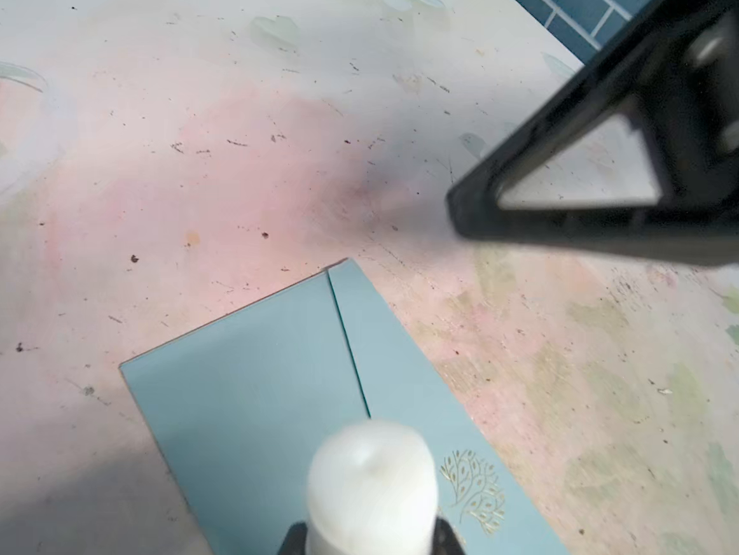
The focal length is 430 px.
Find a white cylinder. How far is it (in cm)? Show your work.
Pixel: (371, 483)
Edges: (308, 528), (433, 529)
Size in pixels = √((433 − 308)² + (529 − 528)²) = 125 px
Real size ≈ 2.0 cm
Distance from the camera = focal length × real size ÷ size in pixels = 430 × 2.0 ÷ 125 = 6.9 cm
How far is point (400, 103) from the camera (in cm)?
31.9
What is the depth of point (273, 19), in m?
0.316
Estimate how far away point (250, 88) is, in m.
0.265
